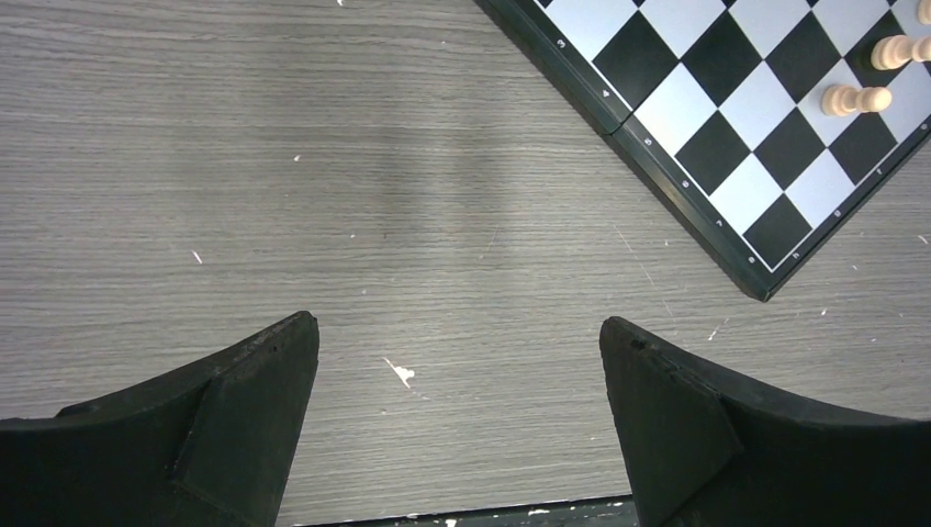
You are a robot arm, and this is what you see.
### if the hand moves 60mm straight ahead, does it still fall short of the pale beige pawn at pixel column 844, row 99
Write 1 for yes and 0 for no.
1

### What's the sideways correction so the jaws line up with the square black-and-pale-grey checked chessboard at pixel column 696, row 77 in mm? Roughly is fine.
115mm to the right, more or less.

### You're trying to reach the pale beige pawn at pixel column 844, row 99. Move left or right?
Right, as far as I can tell.

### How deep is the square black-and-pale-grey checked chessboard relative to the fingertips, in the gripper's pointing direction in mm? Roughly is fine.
About 136mm.

